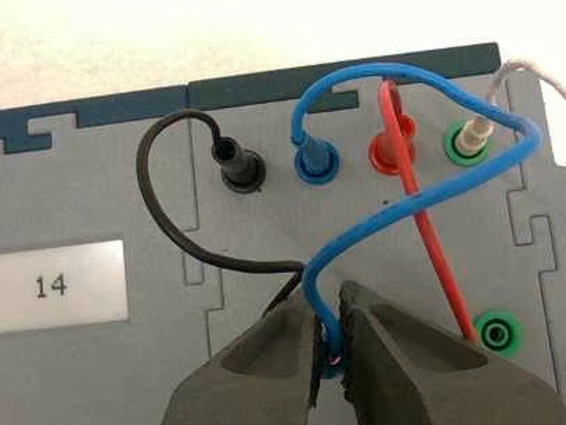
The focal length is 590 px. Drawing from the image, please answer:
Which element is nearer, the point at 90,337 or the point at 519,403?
the point at 519,403

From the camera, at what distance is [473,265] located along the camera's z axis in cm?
17.5

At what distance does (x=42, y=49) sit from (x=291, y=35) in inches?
4.89

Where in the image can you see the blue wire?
(375, 219)

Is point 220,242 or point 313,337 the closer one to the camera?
point 313,337

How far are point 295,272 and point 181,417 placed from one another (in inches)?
4.12

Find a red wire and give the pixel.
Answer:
(435, 238)

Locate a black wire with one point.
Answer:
(144, 177)

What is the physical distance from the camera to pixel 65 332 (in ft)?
0.603

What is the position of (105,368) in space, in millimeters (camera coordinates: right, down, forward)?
(-54, 48, 181)

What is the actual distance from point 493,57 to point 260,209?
0.088 meters

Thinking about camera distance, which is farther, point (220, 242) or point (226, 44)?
point (226, 44)

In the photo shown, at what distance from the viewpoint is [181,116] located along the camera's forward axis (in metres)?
0.177

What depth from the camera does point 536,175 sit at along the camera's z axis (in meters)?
0.177

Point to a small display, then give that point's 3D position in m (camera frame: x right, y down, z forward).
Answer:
(50,285), at (-0.073, 0.023, 0.186)

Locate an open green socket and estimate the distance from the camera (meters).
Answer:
[498,331], 0.171 meters

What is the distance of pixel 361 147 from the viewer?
18.3cm

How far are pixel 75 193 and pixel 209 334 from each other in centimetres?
6.2

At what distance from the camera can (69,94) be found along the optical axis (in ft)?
0.930

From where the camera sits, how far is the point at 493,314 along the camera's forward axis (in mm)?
171

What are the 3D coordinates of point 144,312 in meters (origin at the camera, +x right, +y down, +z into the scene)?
(-0.043, 0.031, 0.182)

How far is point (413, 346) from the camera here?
0.099m
